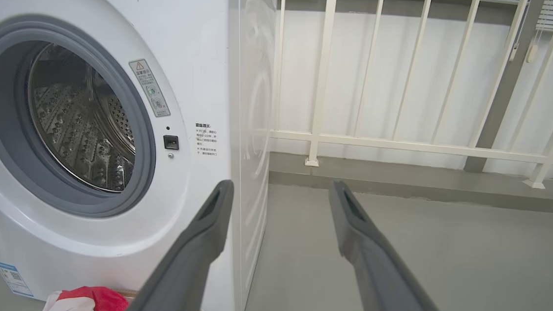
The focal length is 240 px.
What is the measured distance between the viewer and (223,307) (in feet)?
1.567

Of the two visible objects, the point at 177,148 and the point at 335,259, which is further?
the point at 335,259

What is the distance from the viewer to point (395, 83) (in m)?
1.283

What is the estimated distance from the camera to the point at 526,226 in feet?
3.383

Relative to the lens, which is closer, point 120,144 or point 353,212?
point 353,212

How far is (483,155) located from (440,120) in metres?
0.355

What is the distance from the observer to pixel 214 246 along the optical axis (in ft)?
0.268

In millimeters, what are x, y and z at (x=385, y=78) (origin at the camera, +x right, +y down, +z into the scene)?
(566, -402, 1283)

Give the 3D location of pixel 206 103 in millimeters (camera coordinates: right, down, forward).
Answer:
(-96, -71, 331)

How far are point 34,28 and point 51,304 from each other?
479 millimetres

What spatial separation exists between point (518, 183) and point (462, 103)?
535 mm

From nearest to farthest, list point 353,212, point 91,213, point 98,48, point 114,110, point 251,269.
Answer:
1. point 353,212
2. point 98,48
3. point 91,213
4. point 251,269
5. point 114,110

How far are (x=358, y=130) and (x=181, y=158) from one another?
1115 millimetres

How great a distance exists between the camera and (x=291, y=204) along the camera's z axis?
3.597 ft

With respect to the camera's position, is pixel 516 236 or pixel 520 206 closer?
pixel 516 236

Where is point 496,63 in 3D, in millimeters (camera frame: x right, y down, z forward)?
(1132, -478, 1240)

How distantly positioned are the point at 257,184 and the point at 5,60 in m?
0.524

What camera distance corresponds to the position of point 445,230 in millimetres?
981

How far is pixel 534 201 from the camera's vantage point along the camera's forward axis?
1145mm

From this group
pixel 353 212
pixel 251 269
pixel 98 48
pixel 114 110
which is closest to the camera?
pixel 353 212

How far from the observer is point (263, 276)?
713mm

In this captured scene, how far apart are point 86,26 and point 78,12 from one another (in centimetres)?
2.0

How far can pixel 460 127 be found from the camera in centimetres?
136.4
